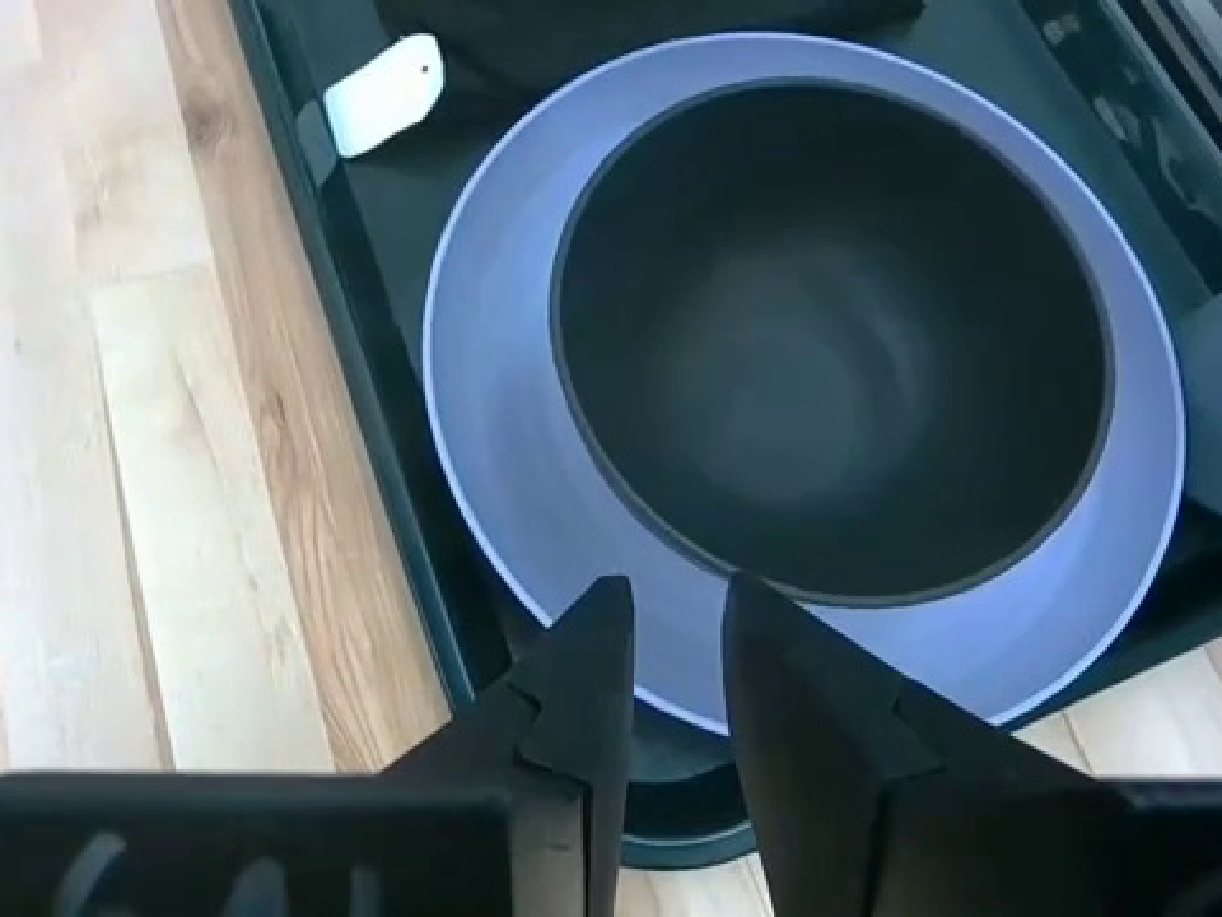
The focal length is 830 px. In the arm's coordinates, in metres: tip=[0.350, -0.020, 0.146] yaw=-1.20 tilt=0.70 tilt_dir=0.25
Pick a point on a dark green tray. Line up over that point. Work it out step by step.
Dark green tray: pixel (1055, 54)
Spot straight below the gripper: (579, 687)
Offset right in the image ≈ 0.210 m
Offset up in the image ≈ 0.276 m
Image right, in the arm's axes = (cos(yaw), sin(yaw)) = (cos(-1.20), sin(-1.20)) = (0.362, -0.932)
Image up, in the arm's axes = (-sin(yaw), cos(yaw)) = (0.932, 0.362)
Move = offset right · image right + offset up · image up = 0.210 · (0.362, -0.932) + 0.276 · (0.932, 0.362) = (0.333, -0.096) m
New position = tip + move = (0.350, -0.020) + (0.333, -0.096) = (0.683, -0.116) m
Length of the move = √(0.333² + (-0.096)²) = 0.347 m
Lined up before the move (within 0.02 m)? 0.347 ≥ 0.02, so no
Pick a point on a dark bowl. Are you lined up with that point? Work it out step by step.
Dark bowl: pixel (833, 357)
Spot straight below the gripper: (579, 687)
Offset right in the image ≈ 0.081 m
Offset up in the image ≈ 0.104 m
Image right, in the arm's axes = (cos(yaw), sin(yaw)) = (cos(-1.20), sin(-1.20)) = (0.362, -0.932)
Image up, in the arm's axes = (-sin(yaw), cos(yaw)) = (0.932, 0.362)
Move = offset right · image right + offset up · image up = 0.081 · (0.362, -0.932) + 0.104 · (0.932, 0.362) = (0.126, -0.038) m
New position = tip + move = (0.350, -0.020) + (0.126, -0.038) = (0.476, -0.058) m
Length of the move = √(0.126² + (-0.038)²) = 0.132 m
Lined up (within 0.02 m)? 0.132 ≥ 0.02, so no
